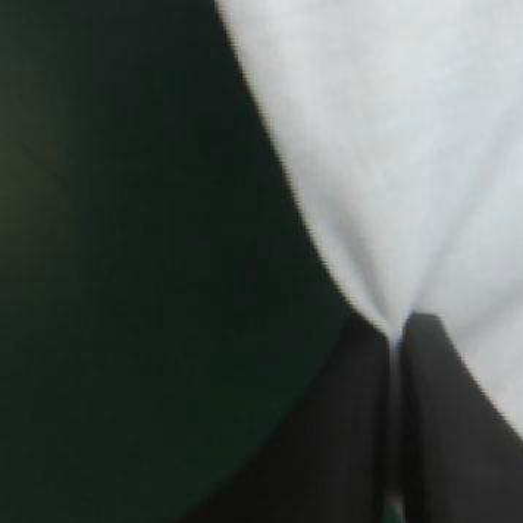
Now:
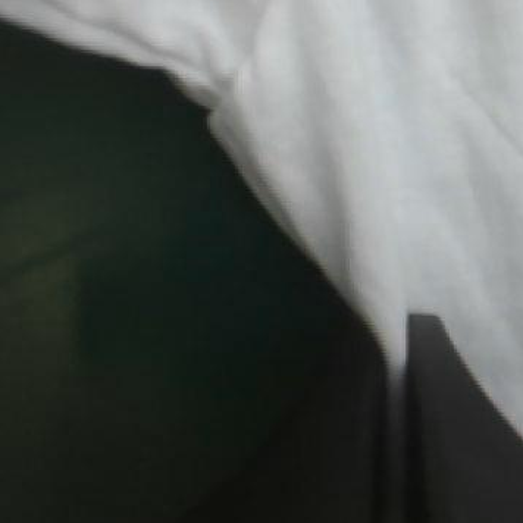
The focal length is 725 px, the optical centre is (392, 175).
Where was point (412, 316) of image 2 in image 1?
moved
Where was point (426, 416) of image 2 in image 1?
on the gripper
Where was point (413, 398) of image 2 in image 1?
on the gripper
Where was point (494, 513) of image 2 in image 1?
on the gripper
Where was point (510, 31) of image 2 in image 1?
out of view
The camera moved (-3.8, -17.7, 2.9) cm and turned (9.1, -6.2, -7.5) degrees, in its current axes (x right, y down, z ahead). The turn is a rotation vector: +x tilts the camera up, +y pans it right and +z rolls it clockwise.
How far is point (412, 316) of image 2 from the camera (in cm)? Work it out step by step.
In image 1: it moved, so can't triangulate
Depth by eye ≈ 11.2 cm
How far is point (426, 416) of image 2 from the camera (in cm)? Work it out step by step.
In image 1: it moves with the camera, so can't triangulate
Depth by eye ≈ 8.5 cm
